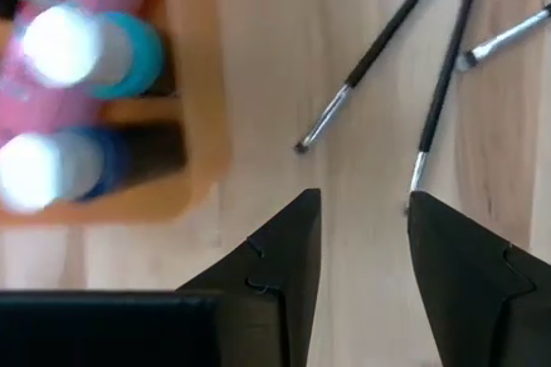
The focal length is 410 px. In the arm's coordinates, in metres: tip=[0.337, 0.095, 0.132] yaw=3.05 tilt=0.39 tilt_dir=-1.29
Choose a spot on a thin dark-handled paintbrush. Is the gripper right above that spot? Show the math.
Thin dark-handled paintbrush: at (444, 77)
Going straight down, the gripper lands at: (379, 183)
Offset right in the picture ≈ 0.035 m
Offset up in the picture ≈ 0.057 m
Picture right, in the arm's axes = (cos(yaw), sin(yaw)) = (cos(3.05), sin(3.05)) = (-0.996, 0.091)
Picture up, in the arm's axes = (-sin(yaw), cos(yaw)) = (-0.091, -0.996)
Move = offset right × picture right + offset up × picture up = 0.035 × (-0.996, 0.091) + 0.057 × (-0.091, -0.996) = (-0.040, -0.054) m
Goal = tip + move = (0.337, 0.095) + (-0.040, -0.054) = (0.297, 0.041) m
Length of the move = √((-0.040)² + (-0.054)²) = 0.067 m
Lined up (within 0.02 m)? 0.067 ≥ 0.02, so no
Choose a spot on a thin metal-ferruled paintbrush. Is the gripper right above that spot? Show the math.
Thin metal-ferruled paintbrush: at (385, 35)
Going straight down, the gripper lands at: (379, 183)
Offset right in the picture ≈ 0.004 m
Offset up in the picture ≈ 0.080 m
Picture right, in the arm's axes = (cos(yaw), sin(yaw)) = (cos(3.05), sin(3.05)) = (-0.996, 0.091)
Picture up, in the arm's axes = (-sin(yaw), cos(yaw)) = (-0.091, -0.996)
Move = offset right × picture right + offset up × picture up = 0.004 × (-0.996, 0.091) + 0.080 × (-0.091, -0.996) = (-0.011, -0.079) m
Goal = tip + move = (0.337, 0.095) + (-0.011, -0.079) = (0.326, 0.016) m
Length of the move = √((-0.011)² + (-0.079)²) = 0.080 m
Lined up (within 0.02 m)? 0.080 ≥ 0.02, so no
